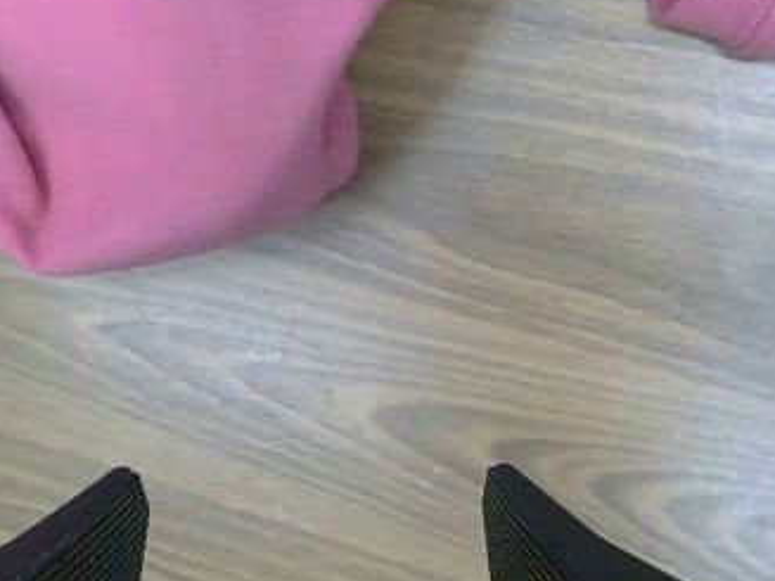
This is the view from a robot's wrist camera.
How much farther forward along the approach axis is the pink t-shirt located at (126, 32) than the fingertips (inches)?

About 5.7 inches, forward only.

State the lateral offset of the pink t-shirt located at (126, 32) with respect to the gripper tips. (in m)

Something like 0.051 metres left.

